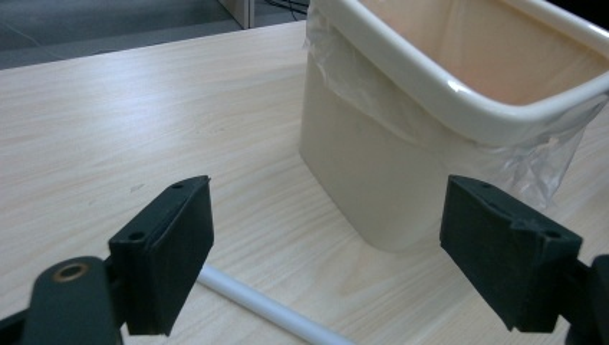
In the depth comparison of the tube at (266,306) and point (158,189), the closer one is the tube at (266,306).
Between point (532,173) and point (487,19), the nearer to the camera turns out to be point (532,173).
The camera is separated from the thin plastic liner at (552,154) by 19 cm.
The distance of point (479,258) from the tube at (266,306) is about 16 cm.
The distance between the camera and point (479,258) comes out to 8 cm.
Seen from the camera, of point (382,226) and point (569,298) the further one is point (382,226).
The distance from the camera to point (326,150) is 24 cm.
